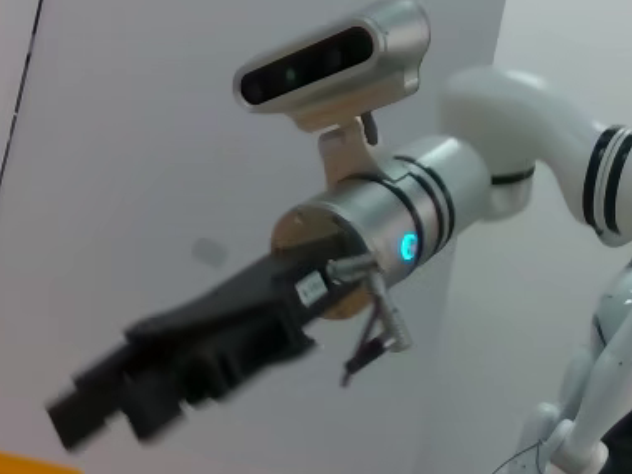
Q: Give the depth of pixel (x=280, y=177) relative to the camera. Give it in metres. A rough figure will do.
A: 0.84
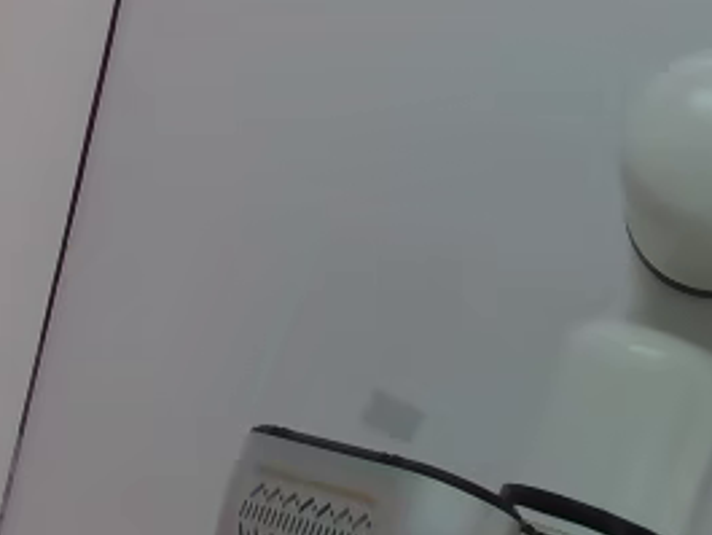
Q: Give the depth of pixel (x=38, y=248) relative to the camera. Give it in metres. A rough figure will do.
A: 0.86
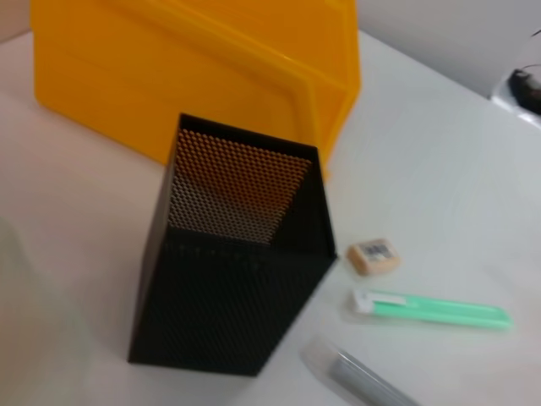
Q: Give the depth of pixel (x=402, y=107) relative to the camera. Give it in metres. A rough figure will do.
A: 0.54
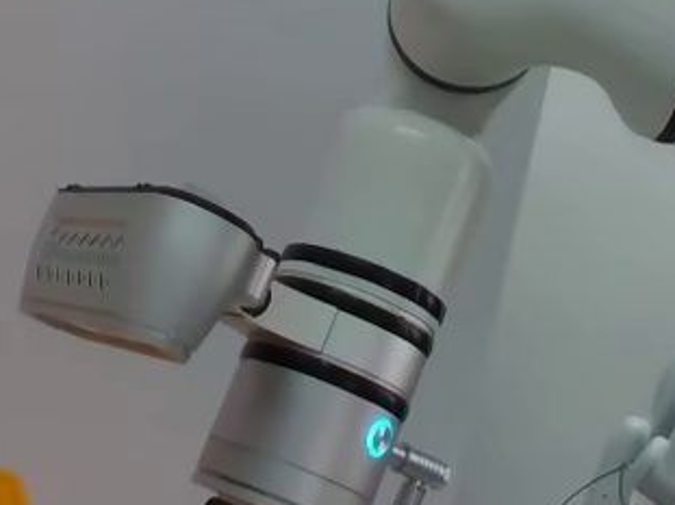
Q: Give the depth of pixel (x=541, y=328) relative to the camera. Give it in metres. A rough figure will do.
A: 2.30
